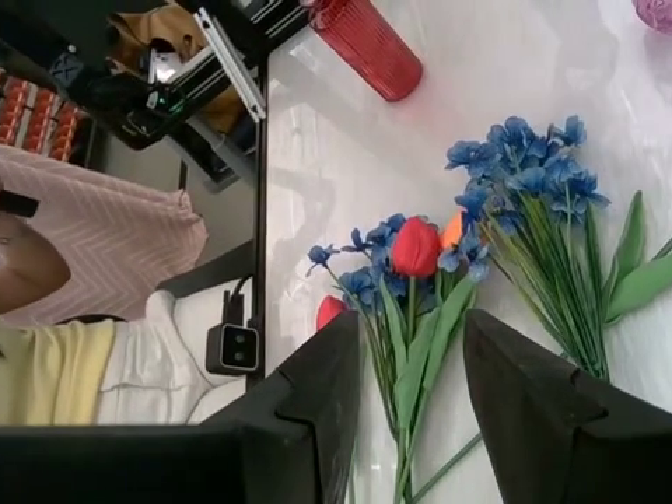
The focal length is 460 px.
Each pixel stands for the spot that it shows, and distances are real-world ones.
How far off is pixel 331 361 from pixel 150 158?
9.830 ft

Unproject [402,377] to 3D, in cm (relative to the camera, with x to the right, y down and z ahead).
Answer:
(4.9, 9.1, 32.6)

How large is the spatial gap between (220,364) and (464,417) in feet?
0.768

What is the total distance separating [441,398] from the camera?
0.335m

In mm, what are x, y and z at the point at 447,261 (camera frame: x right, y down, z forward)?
(79, 6, 317)

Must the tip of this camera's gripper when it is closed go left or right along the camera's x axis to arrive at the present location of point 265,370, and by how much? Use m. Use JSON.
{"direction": "left", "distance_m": 0.090}

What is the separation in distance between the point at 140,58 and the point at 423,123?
3.421 feet

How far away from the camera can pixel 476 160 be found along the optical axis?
1.069 feet

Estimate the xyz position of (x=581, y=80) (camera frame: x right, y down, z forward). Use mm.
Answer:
(192, -134, 339)

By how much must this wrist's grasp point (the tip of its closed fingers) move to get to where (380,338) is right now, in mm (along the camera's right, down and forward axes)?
(17, 49, 251)

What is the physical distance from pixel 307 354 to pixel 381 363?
0.940ft

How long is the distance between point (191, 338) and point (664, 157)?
2.131ft

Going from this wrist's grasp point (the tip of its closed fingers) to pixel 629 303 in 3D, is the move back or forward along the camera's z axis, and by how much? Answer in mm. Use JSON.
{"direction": "forward", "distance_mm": 155}

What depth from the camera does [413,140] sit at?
43.4cm

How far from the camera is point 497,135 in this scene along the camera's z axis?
324 millimetres

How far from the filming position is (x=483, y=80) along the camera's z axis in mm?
400

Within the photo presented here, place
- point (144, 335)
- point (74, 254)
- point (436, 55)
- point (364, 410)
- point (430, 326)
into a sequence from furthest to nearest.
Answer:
1. point (74, 254)
2. point (144, 335)
3. point (436, 55)
4. point (364, 410)
5. point (430, 326)

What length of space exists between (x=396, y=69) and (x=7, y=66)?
946mm

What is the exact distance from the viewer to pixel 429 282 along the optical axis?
347 mm

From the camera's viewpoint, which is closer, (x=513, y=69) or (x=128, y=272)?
(x=513, y=69)

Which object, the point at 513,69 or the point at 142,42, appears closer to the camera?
the point at 513,69

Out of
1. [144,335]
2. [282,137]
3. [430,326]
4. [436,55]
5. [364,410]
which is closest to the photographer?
[430,326]

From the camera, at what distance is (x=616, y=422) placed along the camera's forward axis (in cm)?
5.5

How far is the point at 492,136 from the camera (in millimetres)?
327

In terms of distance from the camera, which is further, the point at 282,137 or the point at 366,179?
the point at 282,137

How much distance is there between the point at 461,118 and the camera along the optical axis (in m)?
0.404

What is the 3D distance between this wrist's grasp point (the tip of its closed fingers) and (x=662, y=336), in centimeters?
23.4
